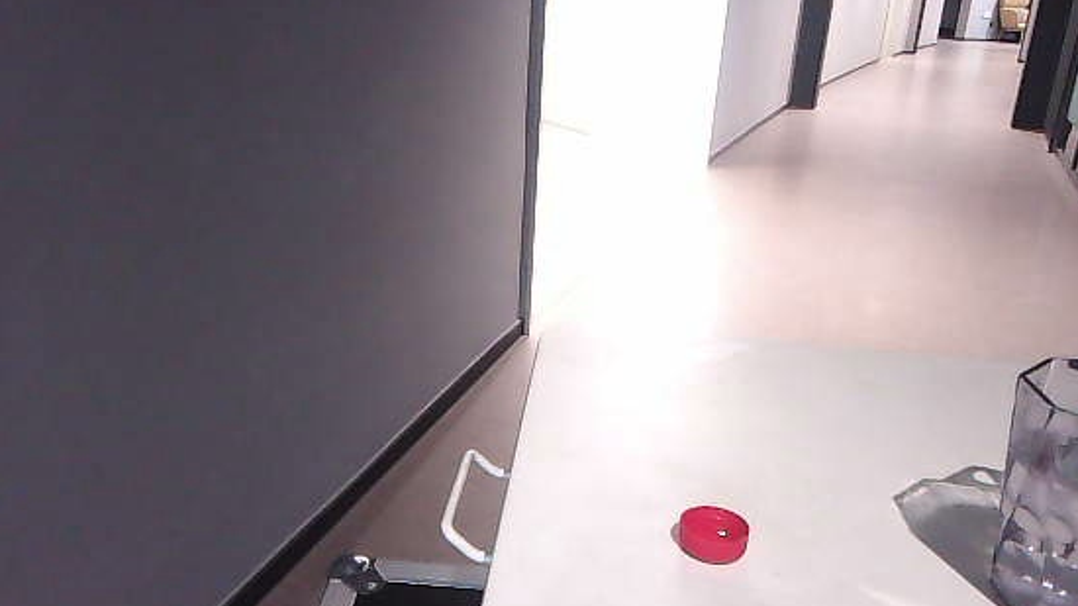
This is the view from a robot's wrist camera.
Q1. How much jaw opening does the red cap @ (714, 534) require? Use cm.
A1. Roughly 3.5cm

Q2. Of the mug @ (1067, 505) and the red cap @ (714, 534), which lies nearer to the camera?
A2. The mug

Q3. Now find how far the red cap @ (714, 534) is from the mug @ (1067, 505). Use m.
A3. Roughly 0.147m

